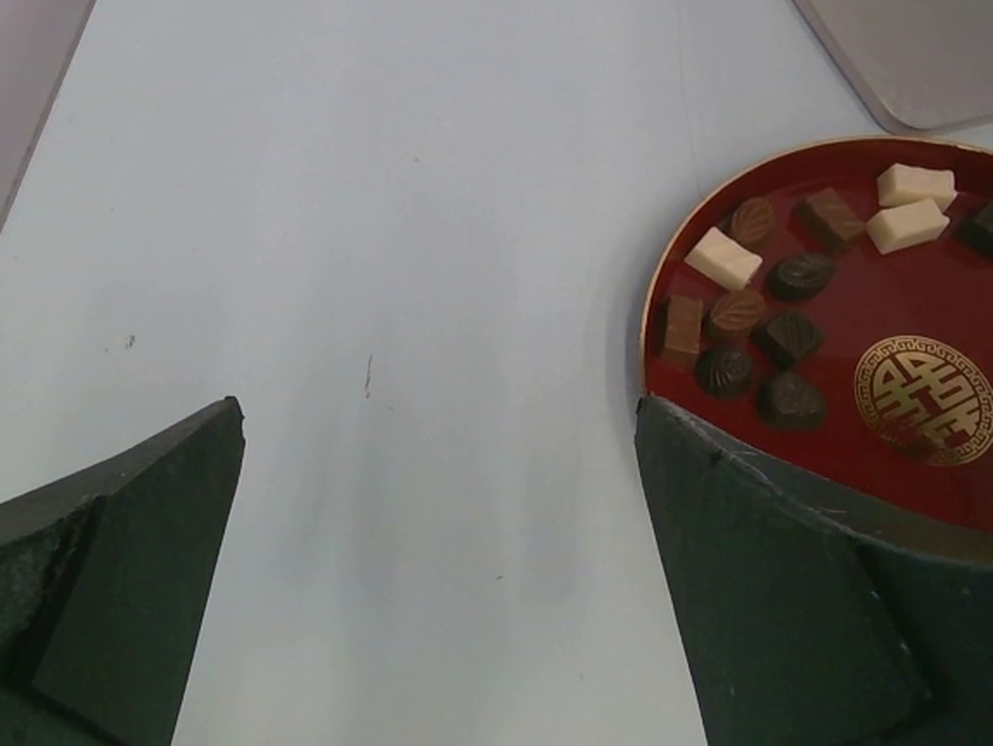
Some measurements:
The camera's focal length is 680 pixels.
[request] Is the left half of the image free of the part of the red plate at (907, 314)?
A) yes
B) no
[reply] A)
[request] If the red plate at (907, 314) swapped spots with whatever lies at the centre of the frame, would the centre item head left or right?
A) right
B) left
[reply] A)
